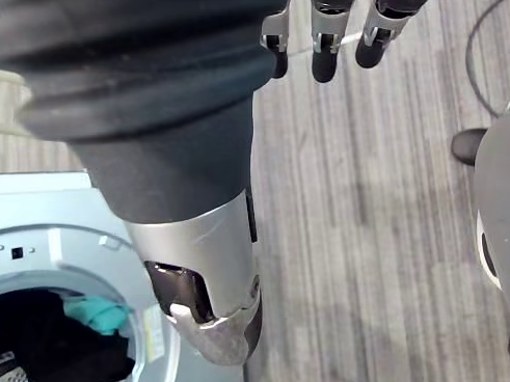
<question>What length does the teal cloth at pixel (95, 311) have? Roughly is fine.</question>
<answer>4 inches</answer>
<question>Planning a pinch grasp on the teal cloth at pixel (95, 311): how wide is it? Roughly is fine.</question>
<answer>2 inches</answer>
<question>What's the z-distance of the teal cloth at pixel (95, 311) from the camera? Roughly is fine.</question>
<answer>20 inches</answer>
